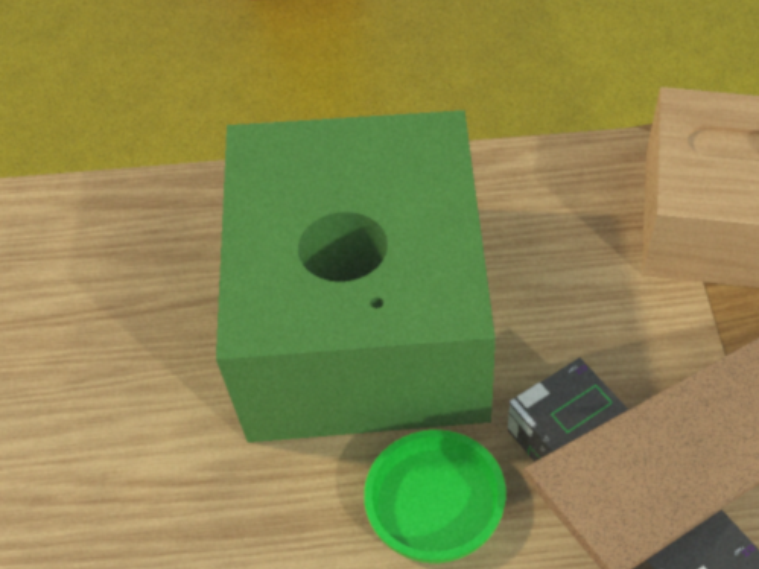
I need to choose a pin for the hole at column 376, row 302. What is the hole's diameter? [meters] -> 0.006
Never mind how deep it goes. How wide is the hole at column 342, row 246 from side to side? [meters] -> 0.041
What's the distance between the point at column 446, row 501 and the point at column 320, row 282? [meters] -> 0.117
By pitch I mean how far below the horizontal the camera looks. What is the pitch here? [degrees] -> 53
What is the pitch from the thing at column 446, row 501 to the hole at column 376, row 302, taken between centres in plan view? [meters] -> 0.066
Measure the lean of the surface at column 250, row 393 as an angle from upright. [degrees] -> 0
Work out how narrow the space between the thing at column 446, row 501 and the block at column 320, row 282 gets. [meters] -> 0.008
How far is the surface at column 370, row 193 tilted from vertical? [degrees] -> 90
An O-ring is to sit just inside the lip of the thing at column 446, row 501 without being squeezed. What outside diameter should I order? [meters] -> 0.058
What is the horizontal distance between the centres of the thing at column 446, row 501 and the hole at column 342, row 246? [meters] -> 0.102
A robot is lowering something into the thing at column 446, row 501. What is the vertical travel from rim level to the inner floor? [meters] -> 0.010
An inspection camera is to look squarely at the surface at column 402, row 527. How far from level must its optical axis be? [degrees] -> 90
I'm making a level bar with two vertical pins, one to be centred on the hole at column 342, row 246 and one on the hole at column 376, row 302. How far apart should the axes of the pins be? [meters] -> 0.036
